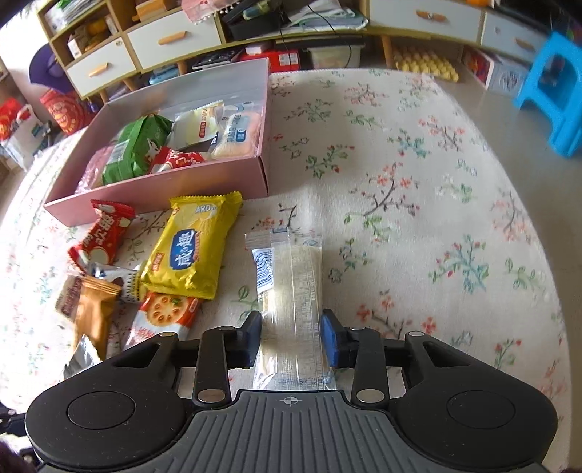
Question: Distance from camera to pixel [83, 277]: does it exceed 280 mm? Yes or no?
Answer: no

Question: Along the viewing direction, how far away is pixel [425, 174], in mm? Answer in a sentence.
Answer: Measured from the camera, pixel [425, 174] is 210 mm away.

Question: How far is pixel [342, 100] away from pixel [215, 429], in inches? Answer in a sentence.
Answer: A straight line from pixel [342, 100] to pixel [215, 429] would be 12.6 in long.

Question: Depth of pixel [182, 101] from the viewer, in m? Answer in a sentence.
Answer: Along the camera's viewing axis, pixel [182, 101] is 0.310 m out.

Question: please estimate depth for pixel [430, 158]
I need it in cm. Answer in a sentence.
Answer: Relative to the camera, pixel [430, 158] sits at a depth of 21.9 cm.

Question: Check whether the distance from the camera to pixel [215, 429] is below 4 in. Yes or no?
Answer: yes

